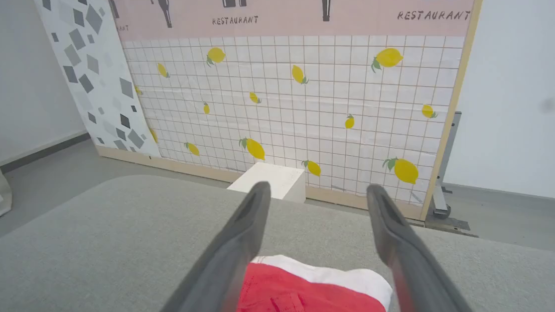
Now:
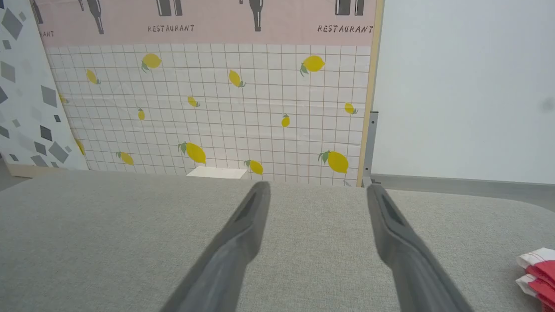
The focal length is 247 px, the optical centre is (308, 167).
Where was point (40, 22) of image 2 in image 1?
[116, 16]
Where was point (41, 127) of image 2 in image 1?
[121, 116]
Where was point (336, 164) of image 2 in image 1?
[403, 173]
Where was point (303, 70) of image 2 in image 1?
[375, 66]
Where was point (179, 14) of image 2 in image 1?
[243, 4]
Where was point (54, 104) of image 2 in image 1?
[131, 95]
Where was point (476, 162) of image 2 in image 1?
out of view
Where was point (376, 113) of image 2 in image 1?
[458, 114]
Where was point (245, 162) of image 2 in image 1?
[303, 162]
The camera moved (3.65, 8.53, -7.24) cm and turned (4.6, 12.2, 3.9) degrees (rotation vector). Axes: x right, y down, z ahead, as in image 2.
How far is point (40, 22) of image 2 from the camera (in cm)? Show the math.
Match in image 1: (116, 16)
Lens distortion: too large to triangulate
Estimated depth ≈ 86.4 cm
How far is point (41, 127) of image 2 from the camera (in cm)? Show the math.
Match in image 1: (121, 116)
Lens distortion: too large to triangulate
Estimated depth ≈ 106.4 cm
